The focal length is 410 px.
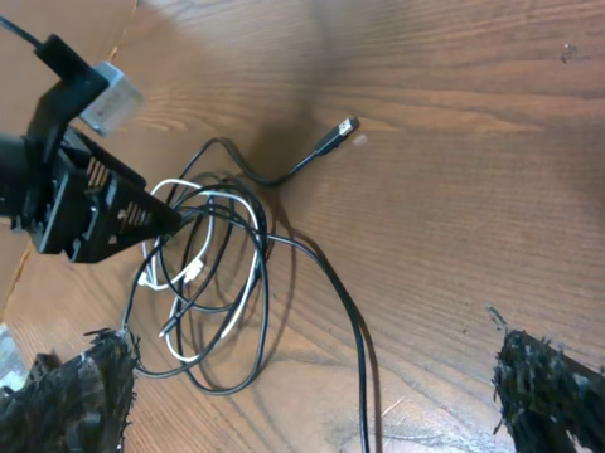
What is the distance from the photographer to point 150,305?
487 mm

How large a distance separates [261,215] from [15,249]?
784mm

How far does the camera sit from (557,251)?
21.9 centimetres

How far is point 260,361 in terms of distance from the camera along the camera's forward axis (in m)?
0.340

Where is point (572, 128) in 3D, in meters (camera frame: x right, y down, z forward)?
(0.156, -0.056, 0.232)

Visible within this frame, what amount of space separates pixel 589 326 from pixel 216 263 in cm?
31.8

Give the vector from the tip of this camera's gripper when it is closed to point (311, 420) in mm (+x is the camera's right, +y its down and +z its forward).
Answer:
(6, 104, 194)

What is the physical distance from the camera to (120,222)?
291 millimetres

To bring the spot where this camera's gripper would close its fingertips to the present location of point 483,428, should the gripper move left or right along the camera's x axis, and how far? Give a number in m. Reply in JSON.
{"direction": "right", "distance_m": 0.096}

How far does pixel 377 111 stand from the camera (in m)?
0.339

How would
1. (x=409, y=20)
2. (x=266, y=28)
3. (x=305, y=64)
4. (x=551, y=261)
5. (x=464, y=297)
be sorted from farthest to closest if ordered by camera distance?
(x=266, y=28) > (x=305, y=64) > (x=409, y=20) > (x=464, y=297) > (x=551, y=261)

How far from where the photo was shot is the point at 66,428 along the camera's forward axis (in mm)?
72

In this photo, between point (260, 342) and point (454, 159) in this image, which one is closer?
point (454, 159)

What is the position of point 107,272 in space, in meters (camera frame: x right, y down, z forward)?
(-0.284, 0.067, 0.596)

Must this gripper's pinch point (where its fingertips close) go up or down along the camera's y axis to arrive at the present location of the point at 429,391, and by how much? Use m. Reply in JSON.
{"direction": "down", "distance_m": 0.064}

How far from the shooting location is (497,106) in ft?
0.880

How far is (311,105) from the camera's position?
1.313ft

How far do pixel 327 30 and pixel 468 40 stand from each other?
168mm

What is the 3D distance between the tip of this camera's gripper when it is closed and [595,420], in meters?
0.056

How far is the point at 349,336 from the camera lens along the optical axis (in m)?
0.290

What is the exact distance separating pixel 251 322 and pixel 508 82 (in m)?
0.273

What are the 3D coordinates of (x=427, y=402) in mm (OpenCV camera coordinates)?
(74, 104, 240)

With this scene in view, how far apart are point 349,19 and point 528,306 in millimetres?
318

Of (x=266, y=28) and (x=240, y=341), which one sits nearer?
(x=240, y=341)

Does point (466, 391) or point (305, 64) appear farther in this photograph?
point (305, 64)

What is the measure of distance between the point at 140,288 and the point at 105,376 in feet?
1.528

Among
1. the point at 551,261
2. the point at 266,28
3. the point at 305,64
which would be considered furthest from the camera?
the point at 266,28
